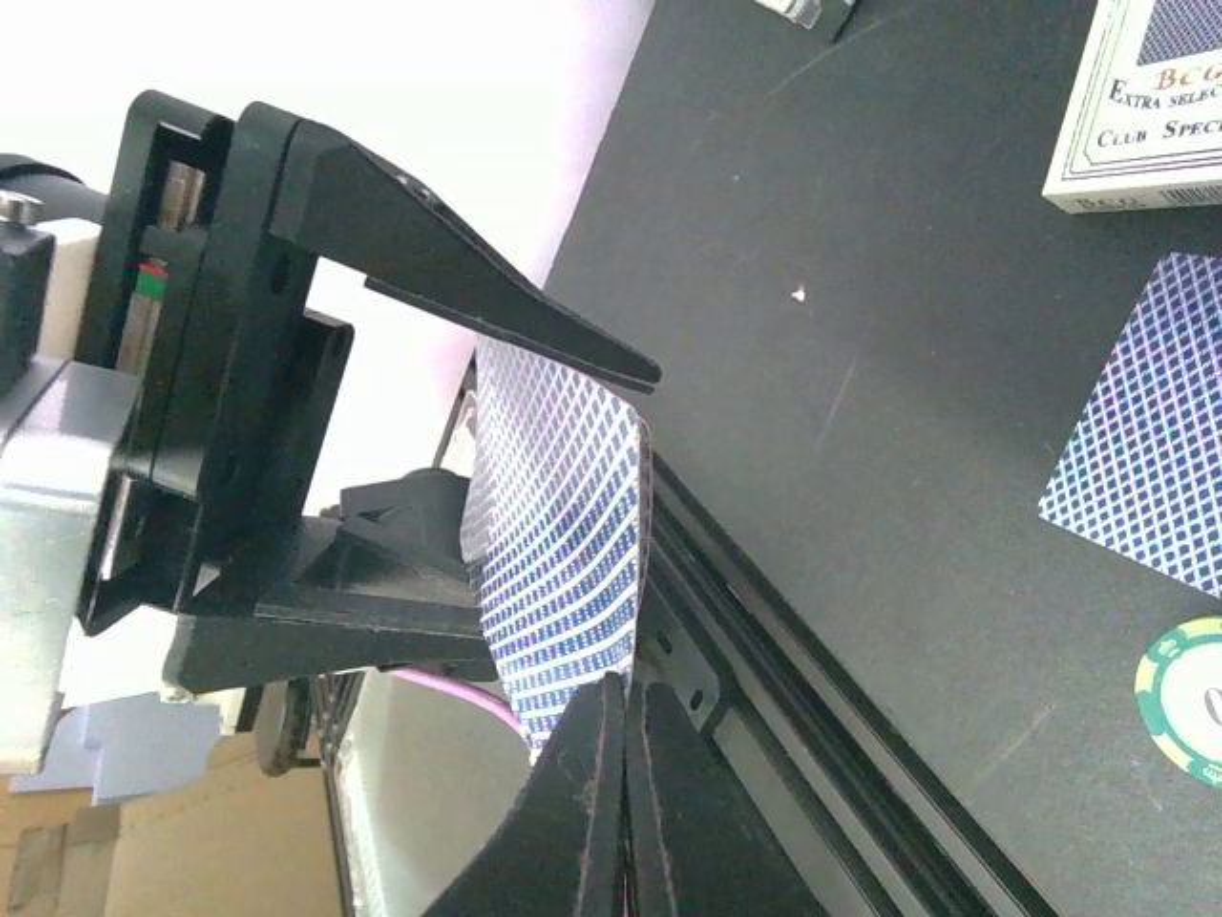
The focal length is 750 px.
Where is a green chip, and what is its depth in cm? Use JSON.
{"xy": [1177, 688], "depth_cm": 18.1}
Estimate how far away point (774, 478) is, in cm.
33.4
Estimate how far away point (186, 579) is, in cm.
15.2
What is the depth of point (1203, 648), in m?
0.178
